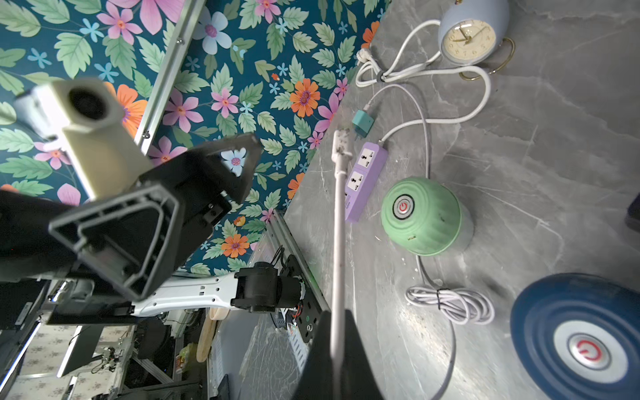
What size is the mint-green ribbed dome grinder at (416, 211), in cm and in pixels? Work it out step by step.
True span ~ 11.9 cm
Opposite edges: (386, 194), (468, 243)
Span in the image = sqrt((468 - 386)**2 + (243 - 194)**2) = 96 px
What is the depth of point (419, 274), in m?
0.341
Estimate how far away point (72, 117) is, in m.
0.152
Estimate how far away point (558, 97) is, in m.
0.274
